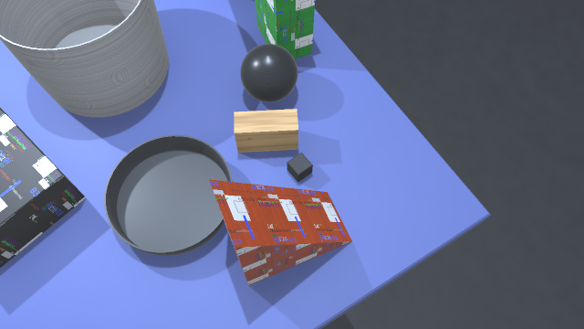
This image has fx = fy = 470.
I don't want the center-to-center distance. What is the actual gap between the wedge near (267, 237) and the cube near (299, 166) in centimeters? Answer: 2.3 centimetres
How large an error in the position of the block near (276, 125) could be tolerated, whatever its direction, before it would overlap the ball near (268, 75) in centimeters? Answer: 2.4 centimetres
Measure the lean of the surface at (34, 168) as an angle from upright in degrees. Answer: 90 degrees
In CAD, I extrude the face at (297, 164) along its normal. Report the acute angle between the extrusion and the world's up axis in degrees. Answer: 1 degree
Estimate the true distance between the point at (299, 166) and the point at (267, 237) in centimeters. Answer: 13.4 centimetres
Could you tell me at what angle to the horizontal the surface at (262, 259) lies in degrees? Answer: 90 degrees
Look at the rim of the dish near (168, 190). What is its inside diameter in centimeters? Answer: 12.8 centimetres
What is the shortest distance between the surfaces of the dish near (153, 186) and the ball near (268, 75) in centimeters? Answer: 7.8 centimetres
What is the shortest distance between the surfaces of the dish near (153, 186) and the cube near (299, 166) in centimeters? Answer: 6.1 centimetres
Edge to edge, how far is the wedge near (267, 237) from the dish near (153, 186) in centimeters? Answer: 0.4 centimetres
